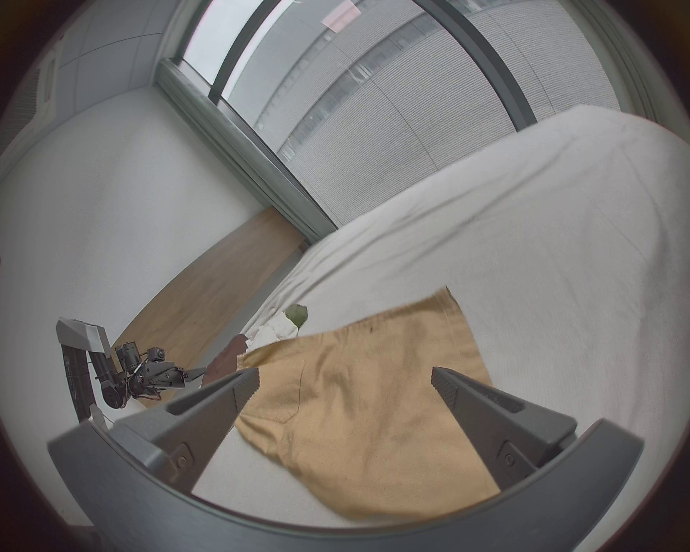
(1) For the log: distance between pixel x=326, y=173 and pixel x=367, y=330 (mm)? Number only.
Solution: 1196
(2) For the log: distance between pixel x=302, y=220 and pixel x=458, y=224 (mm)? Number only.
Solution: 1188
(3) For the log: distance between pixel x=375, y=194 and pixel x=492, y=161 (mm)? Number only.
Solution: 754
(4) Guess how far pixel x=302, y=220 is from the lens. I need it in mm. Number only.
Solution: 1351
(5) Quick one: depth of pixel x=326, y=173 (mm)? Number only.
Solution: 1177
(6) Which is farther out, pixel x=461, y=197 or pixel x=458, y=224?
Solution: pixel x=461, y=197
(7) 200 mm: is pixel x=492, y=161 farther than that from the camera? Return a boolean.
Solution: true
